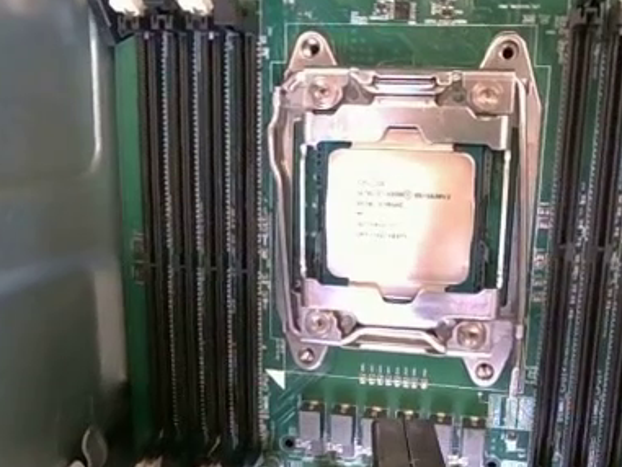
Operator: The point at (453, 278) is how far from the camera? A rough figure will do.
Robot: 7 inches
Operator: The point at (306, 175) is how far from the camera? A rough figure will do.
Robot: 8 inches
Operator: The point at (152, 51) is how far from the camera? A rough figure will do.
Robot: 8 inches
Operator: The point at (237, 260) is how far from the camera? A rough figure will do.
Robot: 8 inches
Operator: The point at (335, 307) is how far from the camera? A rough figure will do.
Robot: 8 inches
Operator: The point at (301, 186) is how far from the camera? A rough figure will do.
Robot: 8 inches
